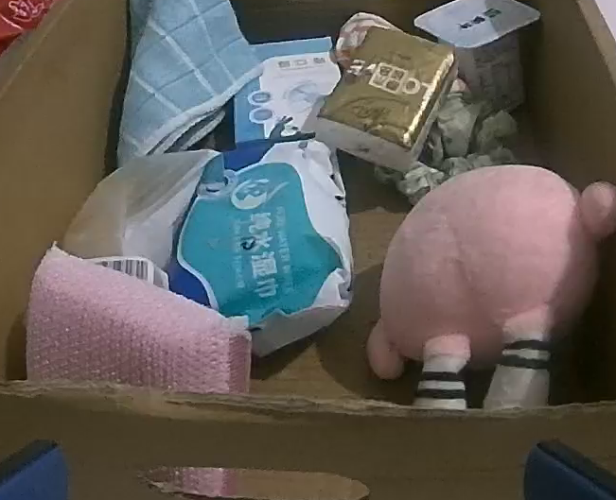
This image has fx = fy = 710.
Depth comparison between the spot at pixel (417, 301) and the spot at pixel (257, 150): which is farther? the spot at pixel (257, 150)
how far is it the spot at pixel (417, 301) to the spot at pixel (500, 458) ~0.094m
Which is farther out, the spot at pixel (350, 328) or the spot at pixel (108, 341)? the spot at pixel (350, 328)
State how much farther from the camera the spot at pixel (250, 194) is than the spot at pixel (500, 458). ~0.129m
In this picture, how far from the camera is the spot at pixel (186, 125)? ~0.393m
